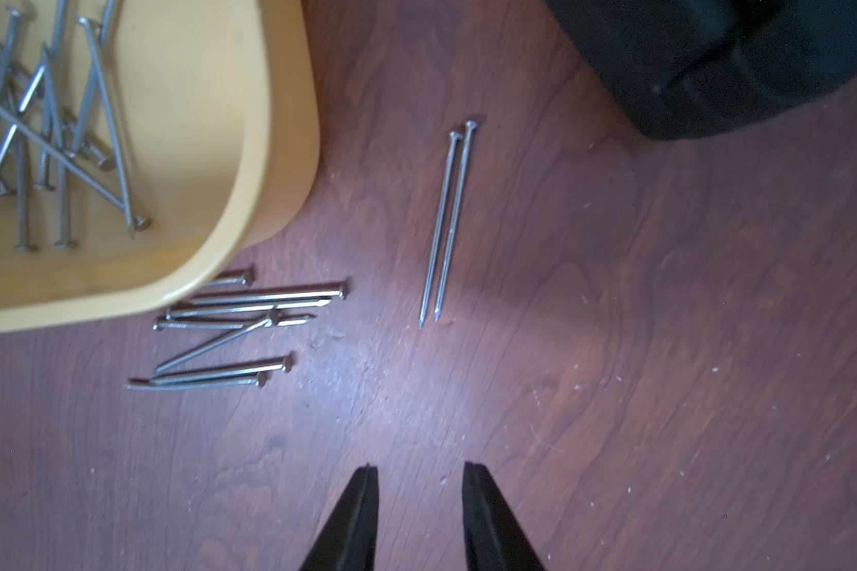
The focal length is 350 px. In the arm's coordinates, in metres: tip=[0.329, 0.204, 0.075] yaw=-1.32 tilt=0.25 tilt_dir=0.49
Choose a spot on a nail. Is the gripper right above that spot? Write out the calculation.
Nail: at (472, 125)
Where the gripper would land: (433, 375)
Gap right in the picture ≈ 0.014 m
Gap up in the picture ≈ 0.100 m
Picture right, in the arm's axes = (cos(yaw), sin(yaw)) = (cos(-1.32), sin(-1.32)) = (0.248, -0.969)
Picture up, in the arm's axes = (-sin(yaw), cos(yaw)) = (0.969, 0.248)
Move = gap right × picture right + gap up × picture up = 0.014 × (0.248, -0.969) + 0.100 × (0.969, 0.248) = (0.100, 0.011) m
Goal = tip + move = (0.329, 0.204) + (0.100, 0.011) = (0.429, 0.215) m
Length of the move = √(0.100² + 0.011²) = 0.101 m
Lined up (within 0.02 m)? 0.101 ≥ 0.02, so no
